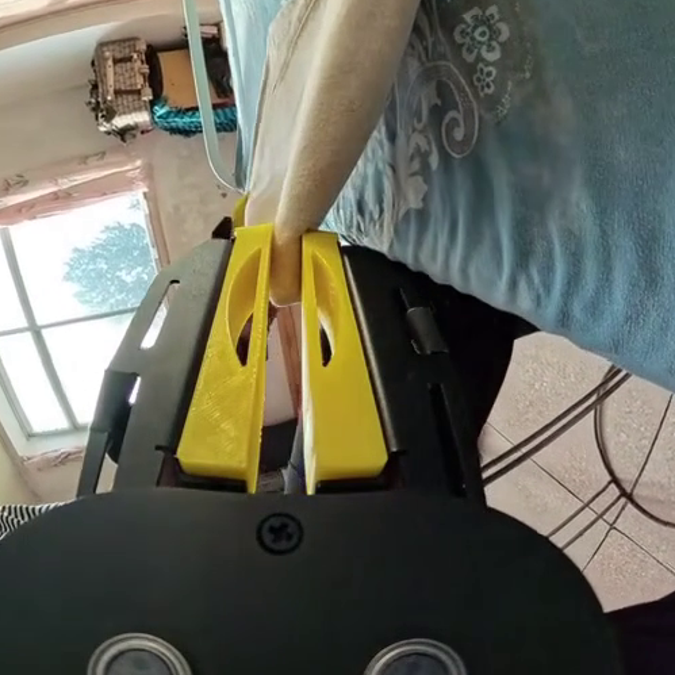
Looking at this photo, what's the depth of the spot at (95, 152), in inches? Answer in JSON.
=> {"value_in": 87.5}
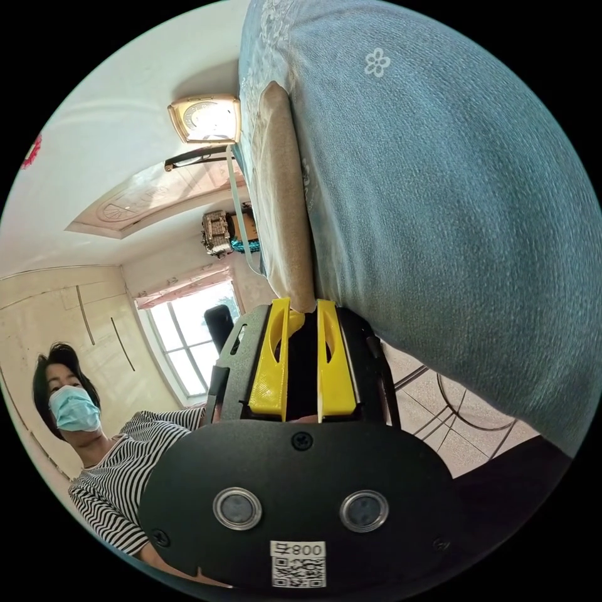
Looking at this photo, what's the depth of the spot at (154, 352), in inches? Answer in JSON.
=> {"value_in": 108.1}
